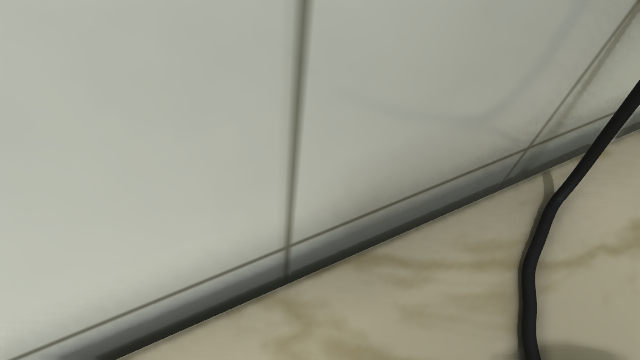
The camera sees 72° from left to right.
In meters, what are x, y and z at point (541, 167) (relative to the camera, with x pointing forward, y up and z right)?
(0.290, 0.008, 0.145)

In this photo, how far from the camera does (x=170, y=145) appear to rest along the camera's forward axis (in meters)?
0.12

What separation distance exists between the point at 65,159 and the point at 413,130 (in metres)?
0.12

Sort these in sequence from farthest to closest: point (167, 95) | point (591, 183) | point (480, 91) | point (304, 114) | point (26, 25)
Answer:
point (591, 183)
point (480, 91)
point (304, 114)
point (167, 95)
point (26, 25)

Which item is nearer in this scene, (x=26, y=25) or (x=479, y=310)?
(x=26, y=25)

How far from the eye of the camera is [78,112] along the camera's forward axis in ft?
0.31

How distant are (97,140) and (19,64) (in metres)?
0.03

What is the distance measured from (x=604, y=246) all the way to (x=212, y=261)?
196 mm

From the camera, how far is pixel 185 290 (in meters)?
0.19

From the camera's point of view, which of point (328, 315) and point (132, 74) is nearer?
point (132, 74)

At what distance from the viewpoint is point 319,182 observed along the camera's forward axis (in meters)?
0.17

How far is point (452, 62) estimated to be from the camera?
146 millimetres

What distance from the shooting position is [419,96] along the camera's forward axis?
0.503 ft

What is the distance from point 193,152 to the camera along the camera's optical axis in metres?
0.12

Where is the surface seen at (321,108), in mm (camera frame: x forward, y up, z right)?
(133, 21, 0)

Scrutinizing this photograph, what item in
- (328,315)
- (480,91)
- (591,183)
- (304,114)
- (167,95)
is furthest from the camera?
(591,183)

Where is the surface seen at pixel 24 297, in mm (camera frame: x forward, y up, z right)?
(137, -36, -92)

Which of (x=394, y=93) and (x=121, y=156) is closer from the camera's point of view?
(x=121, y=156)

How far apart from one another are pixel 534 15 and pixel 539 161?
153 mm

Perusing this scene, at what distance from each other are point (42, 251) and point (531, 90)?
19.2 cm

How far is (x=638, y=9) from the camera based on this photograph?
0.18 m

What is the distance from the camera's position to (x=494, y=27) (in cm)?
14.2

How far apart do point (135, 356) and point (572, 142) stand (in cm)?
27.1
